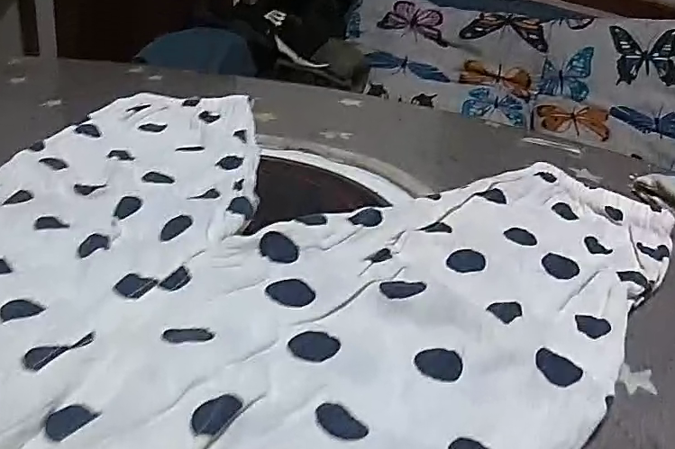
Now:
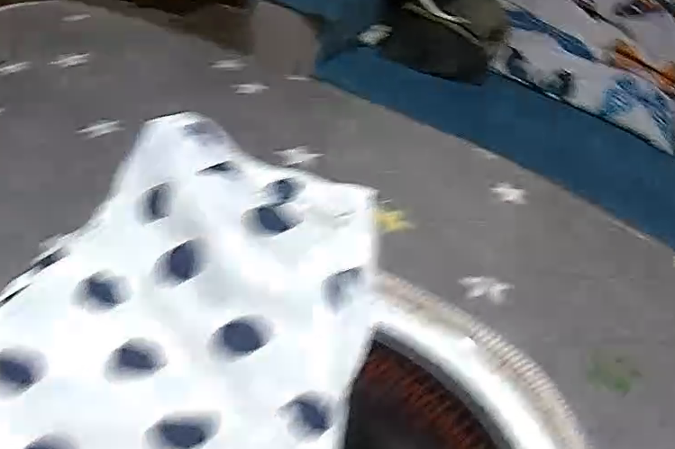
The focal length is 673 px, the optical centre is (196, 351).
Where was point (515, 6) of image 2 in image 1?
[371, 49]
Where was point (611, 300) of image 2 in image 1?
[430, 136]
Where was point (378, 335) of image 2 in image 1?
[264, 156]
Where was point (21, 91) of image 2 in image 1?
out of view
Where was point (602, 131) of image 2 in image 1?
hidden
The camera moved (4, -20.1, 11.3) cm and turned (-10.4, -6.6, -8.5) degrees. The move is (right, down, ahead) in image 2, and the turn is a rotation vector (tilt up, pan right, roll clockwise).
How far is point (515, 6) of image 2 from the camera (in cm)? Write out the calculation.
Same point in image 1: (371, 49)
Lens distortion: too large to triangulate
Estimated depth: about 140.7 cm
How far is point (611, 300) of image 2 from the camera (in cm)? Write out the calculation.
Same point in image 1: (430, 136)
Lens distortion: too large to triangulate
Estimated depth: about 33.4 cm
